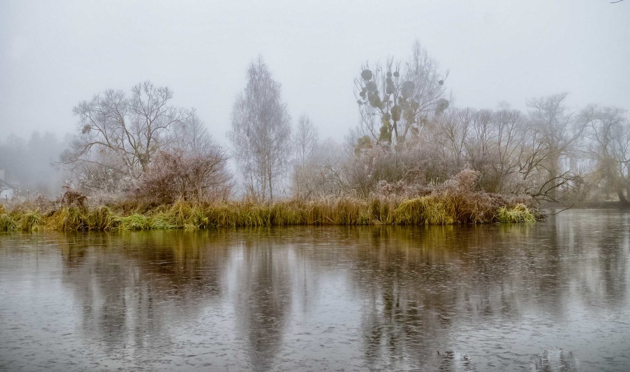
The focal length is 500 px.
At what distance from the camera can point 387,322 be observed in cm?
354

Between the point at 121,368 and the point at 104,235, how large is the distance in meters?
10.6

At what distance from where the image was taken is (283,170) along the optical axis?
4128cm

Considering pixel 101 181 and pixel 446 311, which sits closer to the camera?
pixel 446 311

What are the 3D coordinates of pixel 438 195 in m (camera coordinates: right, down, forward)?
(3.96, 0.31, 15.96)

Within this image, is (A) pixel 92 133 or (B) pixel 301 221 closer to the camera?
(B) pixel 301 221

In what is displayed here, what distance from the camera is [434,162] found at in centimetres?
1856

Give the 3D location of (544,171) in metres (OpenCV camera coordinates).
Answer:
(12.40, -0.81, 26.89)

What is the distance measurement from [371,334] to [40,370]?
192 cm

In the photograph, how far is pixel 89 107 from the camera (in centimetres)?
3319

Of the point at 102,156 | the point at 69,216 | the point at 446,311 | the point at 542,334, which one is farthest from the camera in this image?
the point at 102,156

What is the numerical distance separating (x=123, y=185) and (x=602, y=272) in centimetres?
1435

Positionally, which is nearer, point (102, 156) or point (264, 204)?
point (264, 204)

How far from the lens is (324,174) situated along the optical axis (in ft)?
72.1

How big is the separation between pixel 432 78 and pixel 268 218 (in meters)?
26.5

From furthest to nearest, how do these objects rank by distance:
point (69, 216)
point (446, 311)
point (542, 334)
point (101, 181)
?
point (101, 181) > point (69, 216) > point (446, 311) > point (542, 334)

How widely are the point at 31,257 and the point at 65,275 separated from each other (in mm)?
2303

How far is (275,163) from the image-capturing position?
134 feet

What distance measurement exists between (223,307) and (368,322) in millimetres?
1244

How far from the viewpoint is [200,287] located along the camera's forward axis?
500 cm

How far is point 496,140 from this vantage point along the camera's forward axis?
27.0 metres

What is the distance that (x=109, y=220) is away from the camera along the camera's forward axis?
14602mm

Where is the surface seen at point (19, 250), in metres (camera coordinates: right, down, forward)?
(-5.18, 1.14, 8.74)
